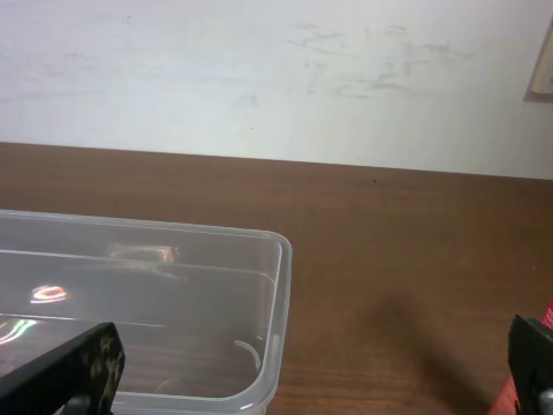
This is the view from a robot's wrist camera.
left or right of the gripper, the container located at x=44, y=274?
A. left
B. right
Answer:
A
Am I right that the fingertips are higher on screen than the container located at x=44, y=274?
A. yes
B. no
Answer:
B
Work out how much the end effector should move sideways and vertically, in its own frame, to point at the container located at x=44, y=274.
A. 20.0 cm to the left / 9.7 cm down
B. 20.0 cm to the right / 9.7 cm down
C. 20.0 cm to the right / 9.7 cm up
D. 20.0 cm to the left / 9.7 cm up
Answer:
A
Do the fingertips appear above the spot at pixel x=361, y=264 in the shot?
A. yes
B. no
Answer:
B
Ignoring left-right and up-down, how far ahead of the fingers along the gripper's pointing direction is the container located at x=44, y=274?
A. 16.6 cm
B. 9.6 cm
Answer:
A
